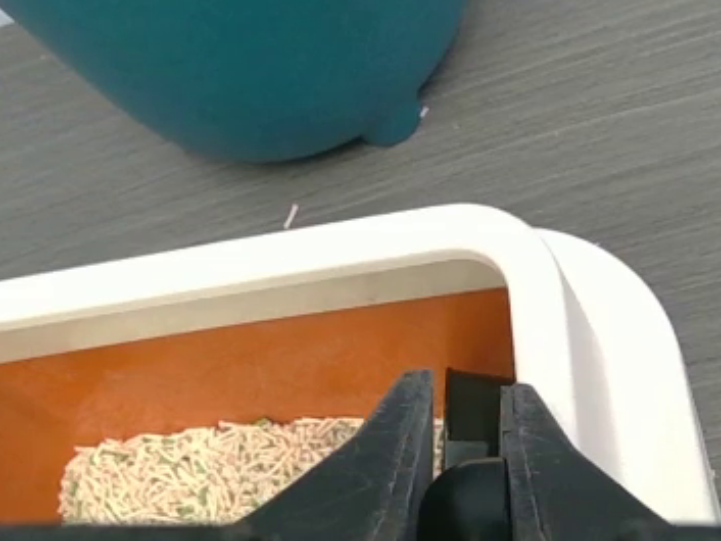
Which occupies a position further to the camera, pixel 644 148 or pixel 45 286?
pixel 644 148

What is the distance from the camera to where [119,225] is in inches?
18.01

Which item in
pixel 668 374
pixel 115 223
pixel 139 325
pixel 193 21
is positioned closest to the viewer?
pixel 668 374

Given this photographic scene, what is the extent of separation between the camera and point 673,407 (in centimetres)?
21.7

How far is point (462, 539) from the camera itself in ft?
0.342

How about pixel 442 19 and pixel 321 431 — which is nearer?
pixel 321 431

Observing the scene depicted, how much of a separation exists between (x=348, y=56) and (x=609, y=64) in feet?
0.444

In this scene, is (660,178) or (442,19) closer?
(660,178)

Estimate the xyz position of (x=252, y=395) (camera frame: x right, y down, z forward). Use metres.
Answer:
(-0.040, 0.048, 0.313)

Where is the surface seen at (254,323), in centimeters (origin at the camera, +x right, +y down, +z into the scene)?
(-3.2, 1.6, 25.3)

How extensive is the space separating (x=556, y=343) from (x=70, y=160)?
0.384 metres

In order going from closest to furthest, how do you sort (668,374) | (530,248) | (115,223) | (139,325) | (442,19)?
(530,248)
(668,374)
(139,325)
(442,19)
(115,223)

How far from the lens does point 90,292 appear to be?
0.231 metres

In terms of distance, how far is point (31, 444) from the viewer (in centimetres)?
34.0

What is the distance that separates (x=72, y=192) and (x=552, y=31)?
0.281 metres

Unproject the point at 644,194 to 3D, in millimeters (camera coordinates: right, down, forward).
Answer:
(130, -35, 354)

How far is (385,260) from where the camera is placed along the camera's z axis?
20.9 cm

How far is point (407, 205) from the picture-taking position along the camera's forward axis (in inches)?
15.65

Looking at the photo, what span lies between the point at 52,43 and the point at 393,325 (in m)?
0.201

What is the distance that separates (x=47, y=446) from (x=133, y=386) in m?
0.065

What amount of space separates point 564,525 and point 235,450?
280 mm

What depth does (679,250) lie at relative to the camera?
0.337m

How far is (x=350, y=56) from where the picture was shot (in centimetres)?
35.4
